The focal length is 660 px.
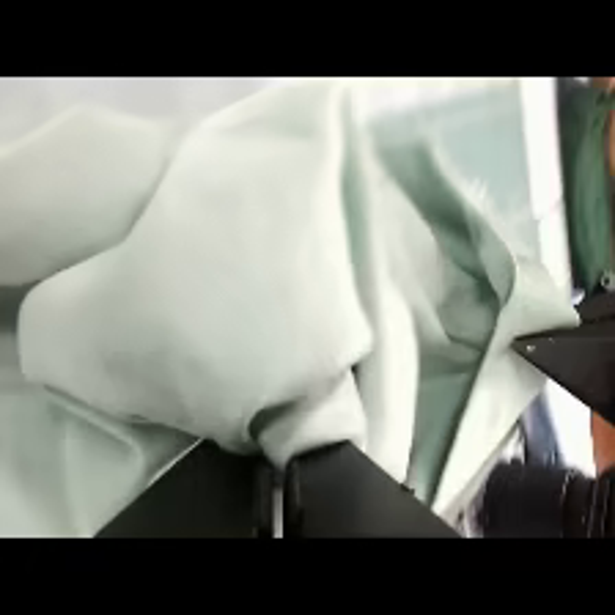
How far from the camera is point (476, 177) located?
693mm

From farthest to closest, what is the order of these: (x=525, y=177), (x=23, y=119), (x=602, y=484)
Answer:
(x=525, y=177) > (x=602, y=484) > (x=23, y=119)

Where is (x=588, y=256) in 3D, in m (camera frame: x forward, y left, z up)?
(0.999, -0.459, 0.093)

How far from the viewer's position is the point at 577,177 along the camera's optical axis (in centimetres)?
96.9

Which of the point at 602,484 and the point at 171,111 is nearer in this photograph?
the point at 171,111

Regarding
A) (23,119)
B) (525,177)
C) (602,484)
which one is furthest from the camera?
(525,177)

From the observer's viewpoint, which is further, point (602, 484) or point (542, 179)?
point (542, 179)

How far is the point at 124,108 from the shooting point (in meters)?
0.34

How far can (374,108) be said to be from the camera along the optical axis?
21.21 inches

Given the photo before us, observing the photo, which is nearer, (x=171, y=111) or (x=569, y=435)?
(x=171, y=111)

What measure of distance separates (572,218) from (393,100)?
50.3cm

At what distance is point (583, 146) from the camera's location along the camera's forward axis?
0.98 m

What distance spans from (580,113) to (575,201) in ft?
0.43

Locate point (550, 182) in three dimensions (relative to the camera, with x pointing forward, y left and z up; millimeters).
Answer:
(889, -356, 183)

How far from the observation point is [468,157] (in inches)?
26.72

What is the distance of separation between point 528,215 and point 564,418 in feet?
0.83

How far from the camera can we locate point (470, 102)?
0.69 meters

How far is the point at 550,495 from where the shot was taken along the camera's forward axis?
58.9 cm

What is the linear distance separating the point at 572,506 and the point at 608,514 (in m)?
0.03

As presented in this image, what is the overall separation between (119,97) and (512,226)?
1.804ft

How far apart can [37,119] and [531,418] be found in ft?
1.93

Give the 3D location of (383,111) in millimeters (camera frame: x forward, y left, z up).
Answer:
(549, -81, 173)

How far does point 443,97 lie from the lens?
642 mm
